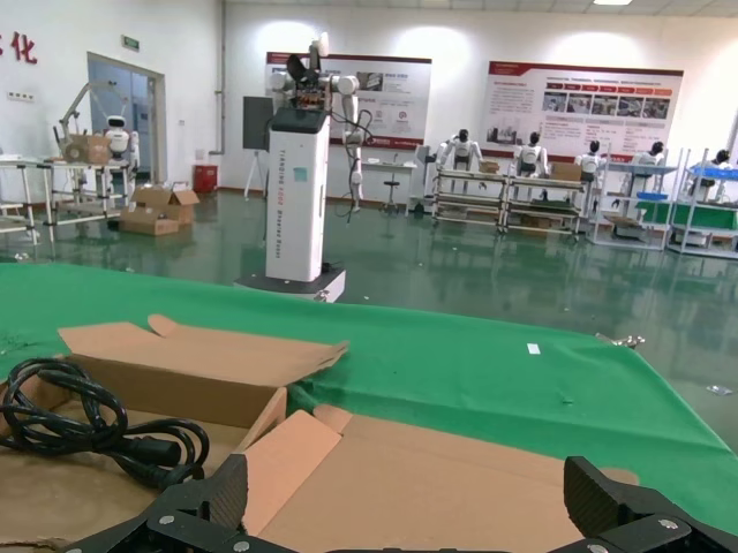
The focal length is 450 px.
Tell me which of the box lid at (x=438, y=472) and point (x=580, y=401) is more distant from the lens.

point (x=580, y=401)

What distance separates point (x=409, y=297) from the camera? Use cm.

339 cm

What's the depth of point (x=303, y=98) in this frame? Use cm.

254 cm

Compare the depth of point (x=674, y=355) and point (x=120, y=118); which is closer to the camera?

point (x=674, y=355)

